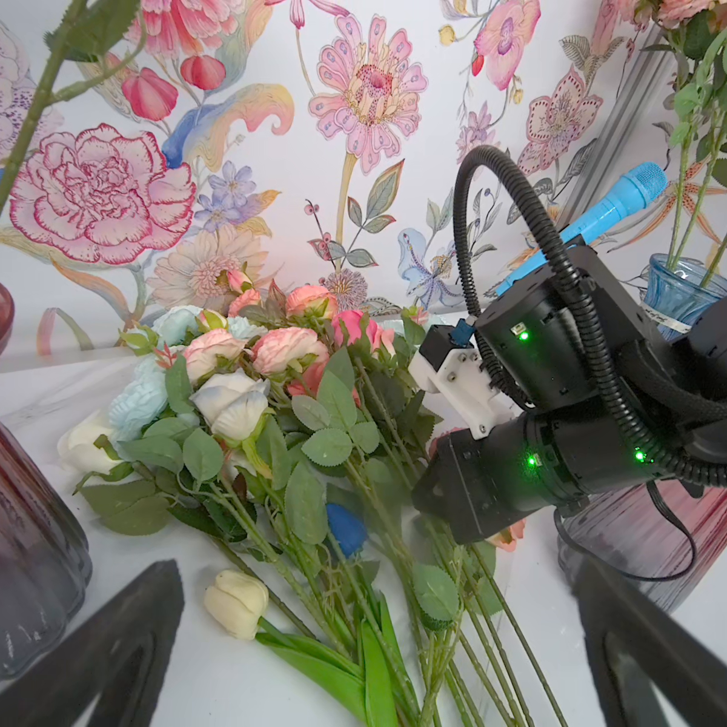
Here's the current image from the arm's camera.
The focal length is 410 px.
1. If the goal is to get the rose located at [230, 400] farther from the photo's vertical midline, should I tap its left or right side?
right
2. To correct an aim that landed on the white tulip located at [80, 455] when the blue tulip located at [347, 528] was the target, which way in the image should it move, left or right?
right
3. Suppose the rose located at [230, 400] gets flicked horizontally so it leaves the picture as soon as possible. Does it go left or right?
left
4. From the camera's view, would pushing the white tulip located at [80, 455] on its right side make it slide toward the blue tulip located at [347, 528]?
no
5. Moving your eyes upward from the bottom of the picture, which do you hit first: the blue tulip located at [347, 528] or the rose located at [230, 400]?
the blue tulip
